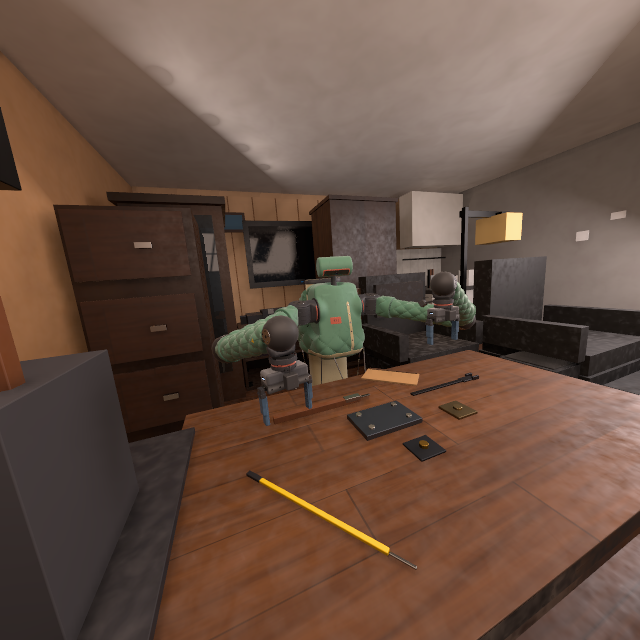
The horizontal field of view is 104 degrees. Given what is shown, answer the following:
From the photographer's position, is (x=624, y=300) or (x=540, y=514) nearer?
(x=540, y=514)

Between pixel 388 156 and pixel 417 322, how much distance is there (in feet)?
6.815

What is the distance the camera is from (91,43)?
4.612 feet

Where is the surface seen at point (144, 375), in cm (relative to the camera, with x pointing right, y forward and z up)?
(-128.6, 180.9, -40.7)

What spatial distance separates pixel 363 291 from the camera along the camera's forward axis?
9.249ft

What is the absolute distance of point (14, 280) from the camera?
1.296 m

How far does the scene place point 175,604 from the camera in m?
0.409

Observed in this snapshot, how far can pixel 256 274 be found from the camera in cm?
392.6

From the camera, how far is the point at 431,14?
1.384 meters

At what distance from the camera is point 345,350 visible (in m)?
1.498

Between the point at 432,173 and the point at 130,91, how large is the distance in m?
3.626

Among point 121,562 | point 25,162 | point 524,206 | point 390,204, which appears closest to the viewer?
point 121,562

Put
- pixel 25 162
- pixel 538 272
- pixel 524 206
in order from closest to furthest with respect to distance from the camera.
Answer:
pixel 25 162 < pixel 538 272 < pixel 524 206

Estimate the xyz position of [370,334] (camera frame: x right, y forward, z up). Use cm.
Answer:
(53.3, 260.4, -15.3)

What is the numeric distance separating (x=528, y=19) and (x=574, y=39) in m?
0.461

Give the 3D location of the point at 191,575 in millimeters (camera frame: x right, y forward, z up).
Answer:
(-233, 448, -464)

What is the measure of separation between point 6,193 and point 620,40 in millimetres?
3871

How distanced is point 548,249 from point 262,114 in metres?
4.106

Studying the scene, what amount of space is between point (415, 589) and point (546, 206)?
4.815m

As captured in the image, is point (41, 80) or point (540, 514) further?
point (41, 80)

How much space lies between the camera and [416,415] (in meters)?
0.861

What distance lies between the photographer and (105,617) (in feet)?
1.258

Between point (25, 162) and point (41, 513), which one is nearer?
point (41, 513)
